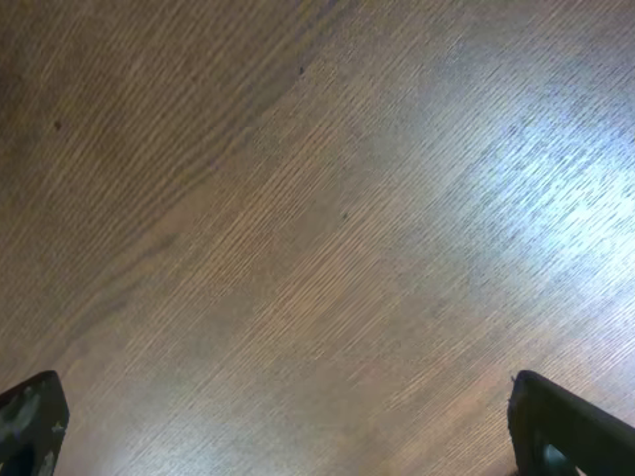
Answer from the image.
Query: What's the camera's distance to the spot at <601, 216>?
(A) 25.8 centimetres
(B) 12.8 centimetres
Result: (A)
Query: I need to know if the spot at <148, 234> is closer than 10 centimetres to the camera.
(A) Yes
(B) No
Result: (B)
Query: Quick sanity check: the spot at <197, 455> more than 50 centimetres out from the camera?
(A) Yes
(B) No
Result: (B)
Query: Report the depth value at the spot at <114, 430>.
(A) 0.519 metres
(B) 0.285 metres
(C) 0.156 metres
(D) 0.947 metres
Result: (B)
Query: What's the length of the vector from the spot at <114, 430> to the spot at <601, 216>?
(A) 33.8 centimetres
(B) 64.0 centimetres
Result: (A)
